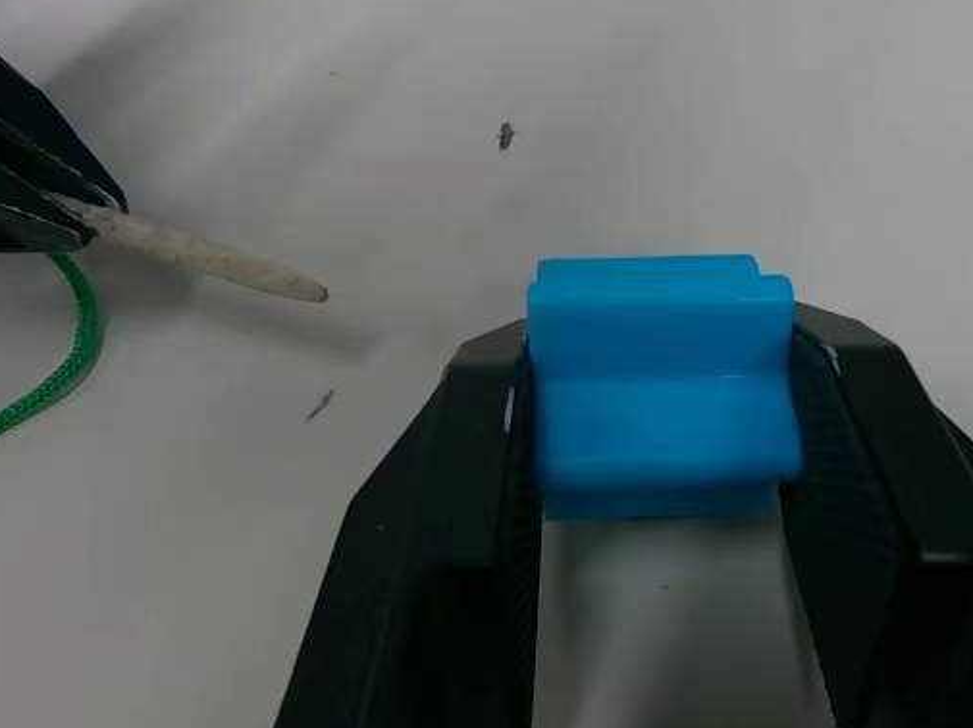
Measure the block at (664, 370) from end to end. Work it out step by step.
True size ≈ 2.9 cm
Opposite edges: (661, 257), (670, 515)
Apparent size = √((670 - 661)² + (515 - 257)²) = 258 px
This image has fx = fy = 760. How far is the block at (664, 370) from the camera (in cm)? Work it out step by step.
Distance = focal length · true size / apparent size = 760 · 2.9 / 258 = 8.5 cm
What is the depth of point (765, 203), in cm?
11.5
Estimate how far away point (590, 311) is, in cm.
8.0
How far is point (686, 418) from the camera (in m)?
0.082
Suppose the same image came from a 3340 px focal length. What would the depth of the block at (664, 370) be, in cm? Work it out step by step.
Distance = focal length · true size / apparent size = 3340 · 2.9 / 258 = 37.5 cm
